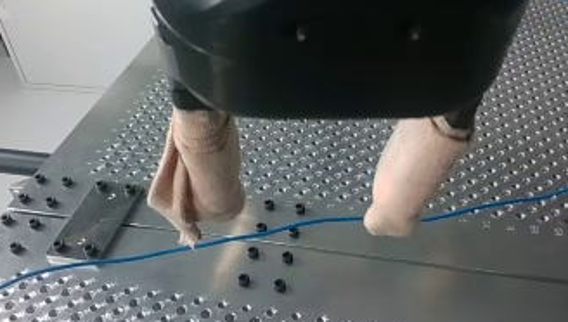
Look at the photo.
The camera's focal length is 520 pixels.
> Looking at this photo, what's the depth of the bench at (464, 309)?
about 40.4cm
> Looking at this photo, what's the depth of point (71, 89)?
about 196.1cm
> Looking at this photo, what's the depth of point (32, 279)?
about 44.5cm
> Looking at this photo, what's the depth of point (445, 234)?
about 46.3cm
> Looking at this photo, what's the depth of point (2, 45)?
about 227.2cm
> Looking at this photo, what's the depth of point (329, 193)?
about 51.1cm
